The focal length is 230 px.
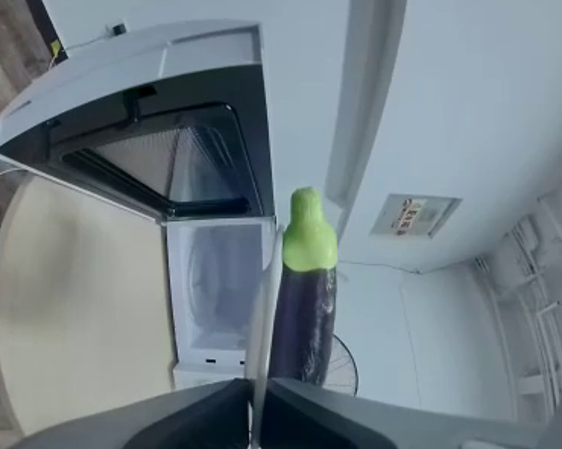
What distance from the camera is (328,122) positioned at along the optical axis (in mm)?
1152

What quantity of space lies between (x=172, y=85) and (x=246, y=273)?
17.02 inches

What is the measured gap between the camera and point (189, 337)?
45.8 cm

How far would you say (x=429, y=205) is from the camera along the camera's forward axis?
4.775 feet

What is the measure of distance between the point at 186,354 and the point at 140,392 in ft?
0.493

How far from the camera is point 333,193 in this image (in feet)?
5.040

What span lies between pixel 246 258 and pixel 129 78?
42.0cm

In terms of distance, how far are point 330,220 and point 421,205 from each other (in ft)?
2.058

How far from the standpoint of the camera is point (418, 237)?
1.734 meters

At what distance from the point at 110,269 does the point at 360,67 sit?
3.856 ft

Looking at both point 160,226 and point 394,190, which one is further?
point 394,190

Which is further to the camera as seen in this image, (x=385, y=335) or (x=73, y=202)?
(x=385, y=335)

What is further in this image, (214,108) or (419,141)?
(419,141)

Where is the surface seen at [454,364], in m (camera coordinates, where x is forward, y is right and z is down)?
(1.532, 1.564, 1.132)

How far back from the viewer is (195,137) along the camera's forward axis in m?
0.176

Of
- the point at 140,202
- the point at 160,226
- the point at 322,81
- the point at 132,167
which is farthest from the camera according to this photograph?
the point at 322,81

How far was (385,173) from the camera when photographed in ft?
4.078

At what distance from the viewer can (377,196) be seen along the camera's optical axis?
1379 mm

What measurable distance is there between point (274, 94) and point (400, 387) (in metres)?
2.139

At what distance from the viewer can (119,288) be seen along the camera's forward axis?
0.309 meters

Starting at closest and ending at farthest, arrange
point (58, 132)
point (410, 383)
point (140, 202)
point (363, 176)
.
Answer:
point (58, 132) < point (140, 202) < point (363, 176) < point (410, 383)

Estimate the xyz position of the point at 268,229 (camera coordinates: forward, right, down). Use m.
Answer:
(0.469, -0.026, 0.010)

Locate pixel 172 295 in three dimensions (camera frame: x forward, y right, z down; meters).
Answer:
(0.457, -0.242, 0.153)
